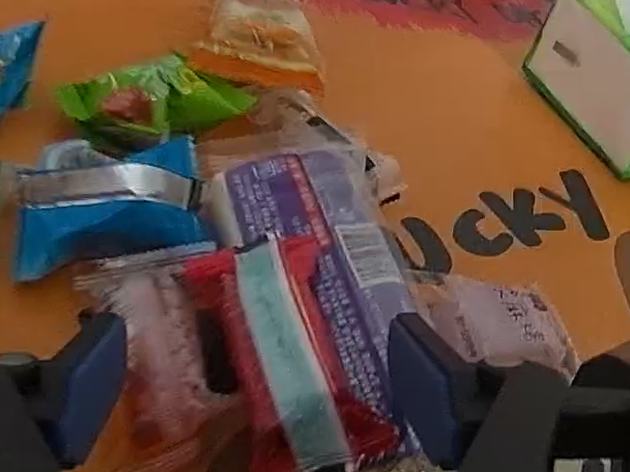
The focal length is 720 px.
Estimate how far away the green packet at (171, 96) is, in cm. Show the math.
Real size: about 5.6 cm
Endpoints: (74, 125), (229, 80)
Apparent size = sqrt((229 - 74)^2 + (125 - 80)^2) = 161 px
Depth = focal length * real size / apparent size = 720 * 5.6 / 161 = 25.0 cm
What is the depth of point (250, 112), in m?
0.252
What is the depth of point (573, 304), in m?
0.250
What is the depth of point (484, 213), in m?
0.279
